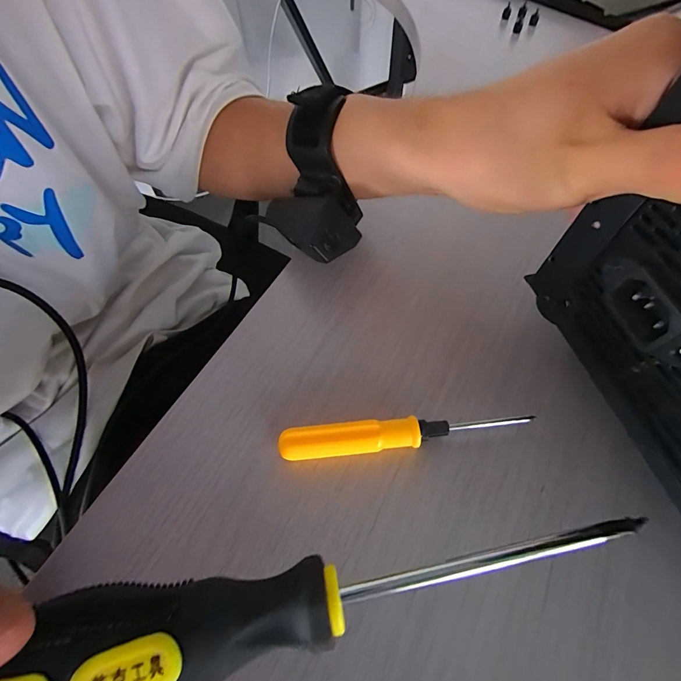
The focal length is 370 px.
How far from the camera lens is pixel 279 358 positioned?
22.0 cm

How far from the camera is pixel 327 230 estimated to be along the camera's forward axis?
20.9 cm

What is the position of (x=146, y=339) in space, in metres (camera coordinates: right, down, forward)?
(-0.181, -0.001, 0.347)

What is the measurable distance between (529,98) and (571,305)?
9.5 centimetres

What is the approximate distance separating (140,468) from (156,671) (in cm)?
10.9

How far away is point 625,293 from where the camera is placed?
0.495 feet

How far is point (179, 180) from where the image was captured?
0.998 ft

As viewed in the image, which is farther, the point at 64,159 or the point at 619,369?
the point at 64,159

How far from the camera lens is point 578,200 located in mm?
147

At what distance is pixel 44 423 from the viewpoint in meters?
0.303

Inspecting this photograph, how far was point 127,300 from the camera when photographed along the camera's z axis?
0.357 meters

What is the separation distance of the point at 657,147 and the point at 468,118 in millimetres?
66

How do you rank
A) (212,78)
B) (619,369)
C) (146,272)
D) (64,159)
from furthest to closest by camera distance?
1. (146,272)
2. (212,78)
3. (64,159)
4. (619,369)

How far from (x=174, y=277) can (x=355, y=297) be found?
0.244m

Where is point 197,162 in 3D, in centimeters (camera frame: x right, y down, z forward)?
(-11.0, -13.7, 28.6)

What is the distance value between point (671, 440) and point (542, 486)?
5.6cm

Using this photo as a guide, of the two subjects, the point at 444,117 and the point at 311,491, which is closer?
the point at 444,117

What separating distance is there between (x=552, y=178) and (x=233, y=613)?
0.599ft

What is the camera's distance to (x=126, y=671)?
0.092m

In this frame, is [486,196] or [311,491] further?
[311,491]

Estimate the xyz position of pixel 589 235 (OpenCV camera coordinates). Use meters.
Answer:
(0.109, -0.046, 0.162)

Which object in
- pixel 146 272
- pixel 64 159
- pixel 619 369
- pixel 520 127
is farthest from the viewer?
pixel 146 272

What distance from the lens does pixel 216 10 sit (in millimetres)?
263
